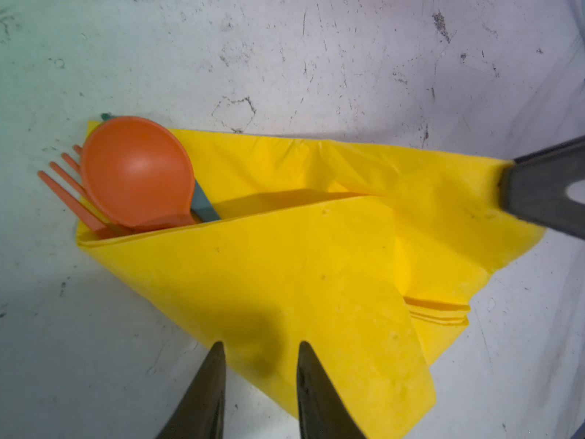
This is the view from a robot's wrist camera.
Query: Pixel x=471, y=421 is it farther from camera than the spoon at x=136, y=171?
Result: yes
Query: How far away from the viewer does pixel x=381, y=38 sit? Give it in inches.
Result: 7.7 inches
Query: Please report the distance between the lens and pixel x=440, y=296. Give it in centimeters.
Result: 15.8 centimeters
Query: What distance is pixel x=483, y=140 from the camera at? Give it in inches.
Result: 9.0 inches
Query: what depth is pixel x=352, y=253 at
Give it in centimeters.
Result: 13.8 centimeters
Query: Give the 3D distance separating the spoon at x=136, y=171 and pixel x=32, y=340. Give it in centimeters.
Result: 7.2 centimeters
